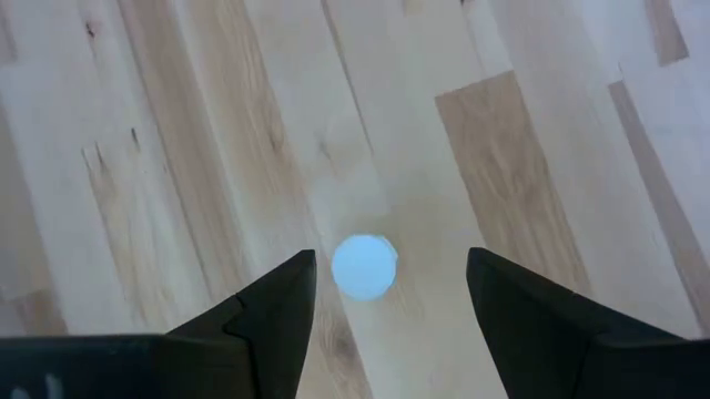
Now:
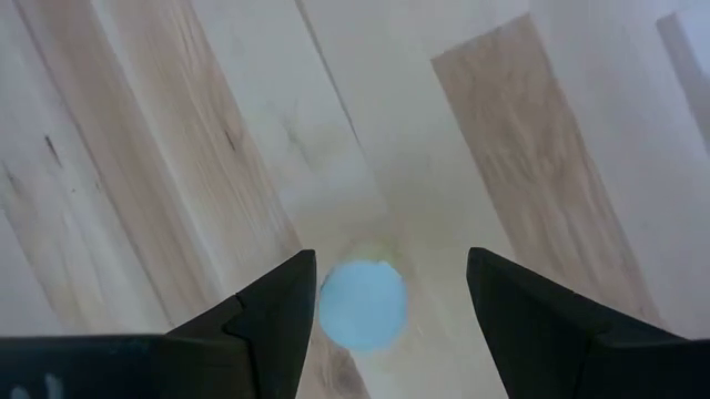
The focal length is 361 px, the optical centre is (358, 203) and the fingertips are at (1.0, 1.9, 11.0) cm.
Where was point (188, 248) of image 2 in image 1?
[229, 227]
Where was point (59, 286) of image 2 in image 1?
[123, 251]
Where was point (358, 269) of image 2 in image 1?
[362, 242]
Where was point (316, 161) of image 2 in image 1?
[338, 166]
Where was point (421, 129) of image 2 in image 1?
[421, 149]
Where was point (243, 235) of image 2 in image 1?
[274, 219]
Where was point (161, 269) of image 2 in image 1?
[206, 244]
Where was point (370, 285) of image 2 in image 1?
[370, 252]
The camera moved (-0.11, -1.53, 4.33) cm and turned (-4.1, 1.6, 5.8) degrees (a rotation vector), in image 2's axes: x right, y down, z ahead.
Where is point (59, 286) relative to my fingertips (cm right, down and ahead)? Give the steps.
Match in image 1: (123, 251)
Lens distortion: small
With the camera's turn undone = (123, 251) rotated by (4.1, -1.6, -5.8) degrees = (116, 250)
Disparity in x = 116 - 59 = 57 px
Pixels from centre = 116 - 358 = -242 px
Depth = (focal length × move right - pixels from centre × move ahead) / disparity = (361 × (-0.11) - (-242) × 4.33) / 57 = (-39.71 - (-1047.86)) / 57 = 1008.15 / 57 = 17.7 cm
Right of the camera ≈ -14.9 cm
Down from the camera ≈ 4.1 cm
Offset = (right, down, depth) - fingertips = (-14.9, 4.1, 17.7) - (1.0, 1.9, 11.0) = (-15.9, 2.2, 6.7) cm
Between the fingers? no
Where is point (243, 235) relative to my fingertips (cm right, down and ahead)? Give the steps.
Match in image 1: (274, 219)
Lens distortion: small
With the camera's turn undone = (274, 219) rotated by (4.1, -1.6, -5.8) degrees = (264, 202)
Disparity in y = 202 - 235 = -33 px
Pixels from centre = 202 - 203 = -1 px
Depth = (focal length × move down - pixels from centre × move ahead) / disparity = (361 × (-1.53) - (-1) × 4.33) / (-33) = (-552.33 - (-4.33)) / (-33) = -548 / (-33) = 16.6 cm
Right of the camera = (x - centre x) × depth / focal length = (243 - 358) × 16.6 / 361 = -5.3 cm
Down from the camera = (y - centre y) × depth / focal length = (235 - 203) × 16.6 / 361 = 1.5 cm
Offset = (right, down, depth) - fingertips = (-5.3, 1.5, 16.6) - (1.0, 1.9, 11.0) = (-6.3, -0.4, 5.6) cm
Between the fingers? no
